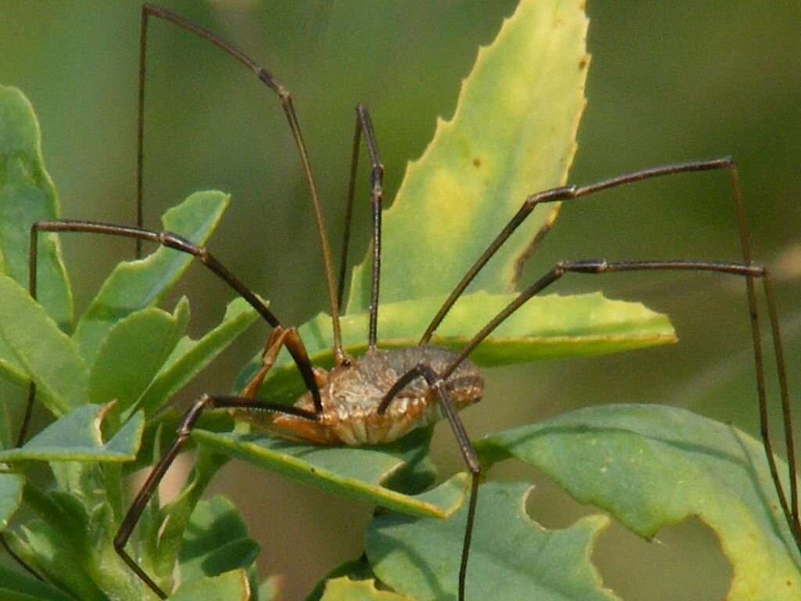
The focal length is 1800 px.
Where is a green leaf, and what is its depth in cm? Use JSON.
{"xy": [468, 318], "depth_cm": 6.4}
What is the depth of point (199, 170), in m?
0.094
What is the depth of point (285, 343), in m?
0.062
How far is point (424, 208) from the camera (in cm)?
6.7
